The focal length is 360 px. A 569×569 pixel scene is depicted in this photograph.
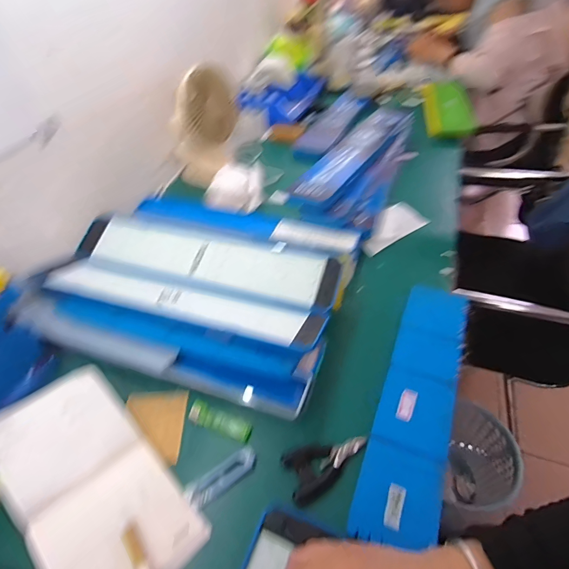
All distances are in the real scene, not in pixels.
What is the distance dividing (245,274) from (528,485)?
3.321 ft

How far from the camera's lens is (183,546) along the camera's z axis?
1.149ft

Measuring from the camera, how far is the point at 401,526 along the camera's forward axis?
1.125 feet

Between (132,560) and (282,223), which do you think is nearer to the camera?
(132,560)

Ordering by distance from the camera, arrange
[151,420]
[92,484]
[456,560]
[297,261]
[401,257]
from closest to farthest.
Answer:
[456,560] → [92,484] → [151,420] → [297,261] → [401,257]

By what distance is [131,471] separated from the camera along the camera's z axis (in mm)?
391

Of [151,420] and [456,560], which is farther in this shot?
[151,420]

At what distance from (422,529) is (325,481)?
10.0 cm

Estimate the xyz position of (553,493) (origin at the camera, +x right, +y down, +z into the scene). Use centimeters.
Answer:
(72.5, 56.3, 97.0)

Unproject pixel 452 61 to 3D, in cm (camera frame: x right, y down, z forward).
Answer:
(63.3, -83.8, 135.2)

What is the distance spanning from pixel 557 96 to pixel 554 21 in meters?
0.277

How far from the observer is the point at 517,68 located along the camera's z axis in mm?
1289

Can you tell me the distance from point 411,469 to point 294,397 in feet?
0.474

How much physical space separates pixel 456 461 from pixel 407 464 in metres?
0.852

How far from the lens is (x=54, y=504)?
13.96 inches

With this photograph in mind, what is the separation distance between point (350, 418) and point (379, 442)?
4.2 cm

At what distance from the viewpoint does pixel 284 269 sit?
54.4cm

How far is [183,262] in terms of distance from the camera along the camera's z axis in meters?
0.608

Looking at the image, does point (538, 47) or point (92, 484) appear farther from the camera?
point (538, 47)

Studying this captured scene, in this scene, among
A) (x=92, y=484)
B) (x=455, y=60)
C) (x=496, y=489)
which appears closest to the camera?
(x=92, y=484)

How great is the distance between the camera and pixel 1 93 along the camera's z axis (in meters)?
0.472

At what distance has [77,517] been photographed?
0.349 metres

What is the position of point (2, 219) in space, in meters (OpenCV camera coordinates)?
(-0.382, -0.089, 0.489)
